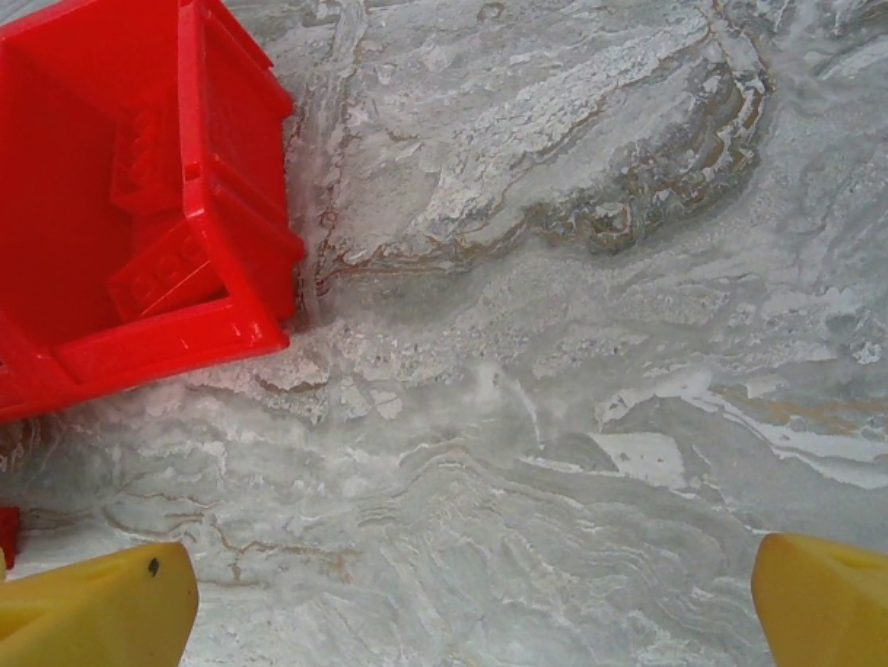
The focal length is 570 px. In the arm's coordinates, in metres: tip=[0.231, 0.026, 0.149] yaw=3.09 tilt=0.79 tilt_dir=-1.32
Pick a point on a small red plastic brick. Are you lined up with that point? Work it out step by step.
Small red plastic brick: at (8, 514)
Spot straight below the gripper: (578, 545)
Offset right in the image ≈ -0.291 m
Offset up in the image ≈ 0.018 m
Image right, in the arm's axes = (cos(yaw), sin(yaw)) = (cos(3.09), sin(3.09)) = (-0.999, 0.052)
Image up, in the arm's axes = (-sin(yaw), cos(yaw)) = (-0.052, -0.999)
Move = offset right × image right + offset up × image up = -0.291 × (-0.999, 0.052) + 0.018 × (-0.052, -0.999) = (0.290, -0.033) m
New position = tip + move = (0.231, 0.026) + (0.290, -0.033) = (0.521, -0.007) m
Length of the move = √(0.290² + (-0.033)²) = 0.292 m
Lined up (within 0.02 m)? 0.292 ≥ 0.02, so no
